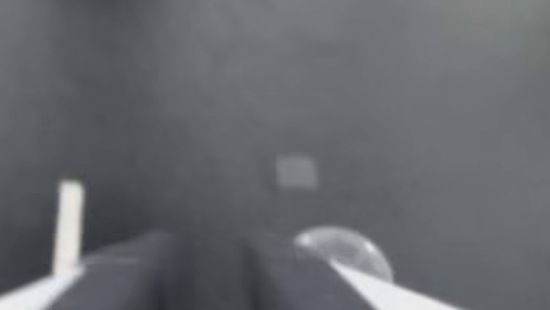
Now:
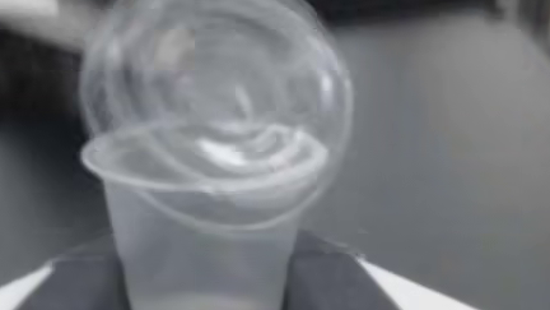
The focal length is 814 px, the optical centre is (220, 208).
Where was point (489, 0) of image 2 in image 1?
out of view
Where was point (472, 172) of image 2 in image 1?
[480, 22]
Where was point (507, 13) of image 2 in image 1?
out of view
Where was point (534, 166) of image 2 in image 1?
[532, 28]
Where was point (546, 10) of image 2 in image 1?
out of view
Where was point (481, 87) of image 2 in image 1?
out of view
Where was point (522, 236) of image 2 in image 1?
[509, 86]
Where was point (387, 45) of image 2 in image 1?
out of view
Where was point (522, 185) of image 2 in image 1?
[519, 43]
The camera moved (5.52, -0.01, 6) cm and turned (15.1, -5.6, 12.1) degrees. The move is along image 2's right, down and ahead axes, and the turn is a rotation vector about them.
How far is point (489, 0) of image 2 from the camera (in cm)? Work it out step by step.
Same point in image 1: out of view, so can't triangulate
Estimated depth ~ 54.7 cm
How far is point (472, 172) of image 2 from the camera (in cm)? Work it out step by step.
Same point in image 1: (480, 22)
Lens distortion: small
With the camera's turn undone = (480, 22) rotated by (-15.1, 5.6, -12.1) degrees = (537, 177)
Shift in x = 537 - 472 = 65 px
Pixels from centre = 537 - 220 = 317 px
Depth = (focal length * move right - pixels from centre * move ahead) / shift = (814 * 5.52 - 317 * 6) / 65 = (4493.28 - 1902) / 65 = 2591.28 / 65 = 39.9 cm
